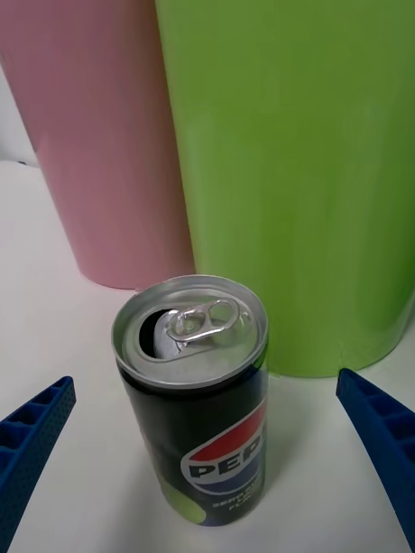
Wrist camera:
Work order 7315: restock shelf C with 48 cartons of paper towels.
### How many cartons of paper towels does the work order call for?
The work order calls for 48 cartons of paper towels.

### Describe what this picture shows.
An opened dark Pepsi can stands on a white surface between two blue gripper fingers, with a large lime green cylinder and a pink one behind it.

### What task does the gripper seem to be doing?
Reaching to grasp a can

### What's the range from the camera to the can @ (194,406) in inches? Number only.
4.0

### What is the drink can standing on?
The drink can is standing on a white surface.

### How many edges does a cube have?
A cube has 12 edges.

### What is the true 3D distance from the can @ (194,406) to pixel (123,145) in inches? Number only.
7.5

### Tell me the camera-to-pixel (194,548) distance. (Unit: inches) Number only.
5.9

